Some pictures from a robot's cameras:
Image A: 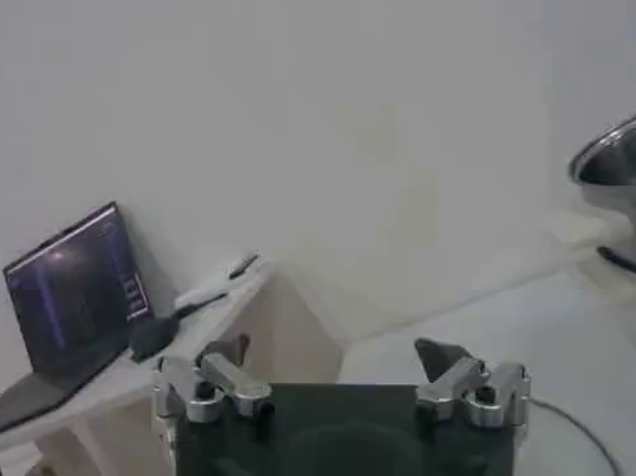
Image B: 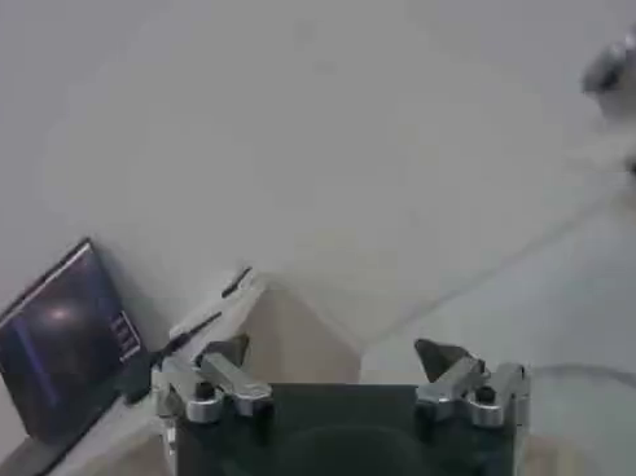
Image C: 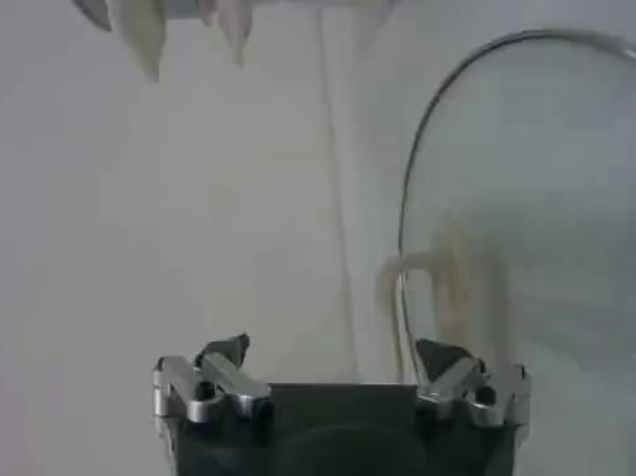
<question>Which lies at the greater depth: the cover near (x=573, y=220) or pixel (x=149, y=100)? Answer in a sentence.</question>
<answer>Of the cover near (x=573, y=220) and pixel (x=149, y=100), the one farther from the camera is pixel (x=149, y=100).</answer>
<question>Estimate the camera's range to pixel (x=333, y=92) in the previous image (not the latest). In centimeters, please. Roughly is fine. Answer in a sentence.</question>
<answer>Looking through the camera, pixel (x=333, y=92) in the previous image (not the latest) is about 62 cm away.</answer>
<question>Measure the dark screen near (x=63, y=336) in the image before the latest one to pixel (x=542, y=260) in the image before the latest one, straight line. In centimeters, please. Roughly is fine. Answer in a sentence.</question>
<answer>The distance from the dark screen near (x=63, y=336) in the image before the latest one to pixel (x=542, y=260) in the image before the latest one is 83 cm.</answer>
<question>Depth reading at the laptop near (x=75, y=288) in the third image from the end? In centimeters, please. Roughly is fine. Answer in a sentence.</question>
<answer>From where the picture was taken, the laptop near (x=75, y=288) in the third image from the end is about 86 cm away.</answer>
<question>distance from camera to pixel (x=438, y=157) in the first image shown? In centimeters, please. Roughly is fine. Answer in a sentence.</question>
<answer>The depth of pixel (x=438, y=157) in the first image shown is 68 cm.</answer>
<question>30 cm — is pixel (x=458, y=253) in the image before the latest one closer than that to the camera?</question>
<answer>nope</answer>
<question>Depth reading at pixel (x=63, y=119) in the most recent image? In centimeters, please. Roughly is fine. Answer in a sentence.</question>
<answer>The depth of pixel (x=63, y=119) in the most recent image is 54 cm.</answer>
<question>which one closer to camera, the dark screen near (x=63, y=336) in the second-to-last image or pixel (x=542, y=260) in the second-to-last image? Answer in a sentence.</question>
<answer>Looking at the dark screen near (x=63, y=336) in the second-to-last image and pixel (x=542, y=260) in the second-to-last image, what sits nearer the lens is pixel (x=542, y=260) in the second-to-last image.</answer>
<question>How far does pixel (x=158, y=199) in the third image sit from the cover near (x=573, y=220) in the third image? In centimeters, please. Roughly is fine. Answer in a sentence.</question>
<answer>The vector from the cover near (x=573, y=220) in the third image to pixel (x=158, y=199) in the third image has a length of 50 cm.</answer>
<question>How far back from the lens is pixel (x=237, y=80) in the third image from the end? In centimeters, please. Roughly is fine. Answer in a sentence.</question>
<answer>Pixel (x=237, y=80) in the third image from the end is at a depth of 71 cm.</answer>
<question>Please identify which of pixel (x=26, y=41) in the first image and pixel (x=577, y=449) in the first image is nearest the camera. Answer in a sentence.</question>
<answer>Between pixel (x=26, y=41) in the first image and pixel (x=577, y=449) in the first image, the lens is nearest to pixel (x=577, y=449) in the first image.</answer>
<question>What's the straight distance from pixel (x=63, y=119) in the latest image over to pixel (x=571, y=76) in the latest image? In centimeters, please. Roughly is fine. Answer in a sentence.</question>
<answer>A string stretched from pixel (x=63, y=119) in the latest image to pixel (x=571, y=76) in the latest image would measure 57 cm.</answer>
